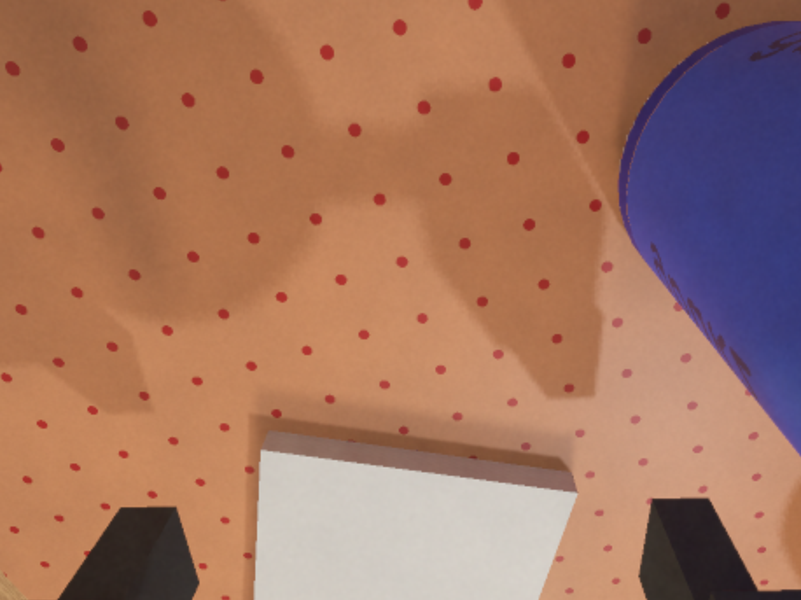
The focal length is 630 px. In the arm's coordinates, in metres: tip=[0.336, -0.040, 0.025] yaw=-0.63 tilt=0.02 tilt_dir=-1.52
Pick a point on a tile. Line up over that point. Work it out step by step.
Tile: at (401, 557)
Where the gripper would land: (420, 442)
Offset right in the picture ≈ -0.007 m
Offset up in the picture ≈ -0.033 m
Picture right, in the arm's axes = (cos(yaw), sin(yaw)) = (cos(-0.63), sin(-0.63)) = (0.808, -0.589)
Picture up, in the arm's axes = (-sin(yaw), cos(yaw)) = (0.589, 0.808)
Move = offset right × picture right + offset up × picture up = -0.007 × (0.808, -0.589) + (-0.033) × (0.589, 0.808) = (-0.025, -0.023) m
New position = tip + move = (0.336, -0.040) + (-0.025, -0.023) = (0.311, -0.063) m
Distance to move = √((-0.025)² + (-0.023)²) = 0.034 m
Lined up before moving (within 0.02 m)? 0.034 ≥ 0.02, so no
